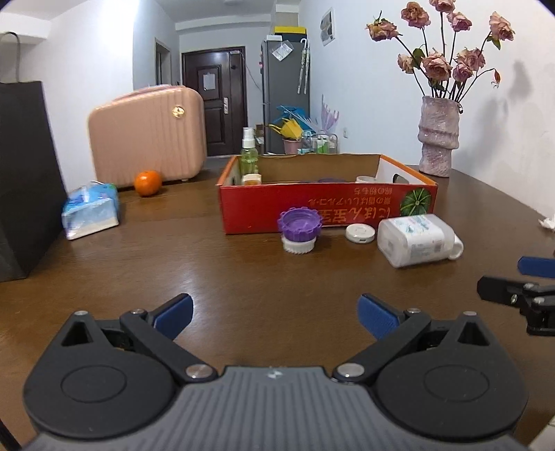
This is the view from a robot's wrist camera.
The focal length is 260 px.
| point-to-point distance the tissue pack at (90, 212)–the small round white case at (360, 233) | 43.1cm |
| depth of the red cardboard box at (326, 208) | 34.5cm |
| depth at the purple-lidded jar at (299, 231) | 29.9cm |
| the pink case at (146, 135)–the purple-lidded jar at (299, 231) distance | 46.8cm |
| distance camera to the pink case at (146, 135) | 53.2cm |
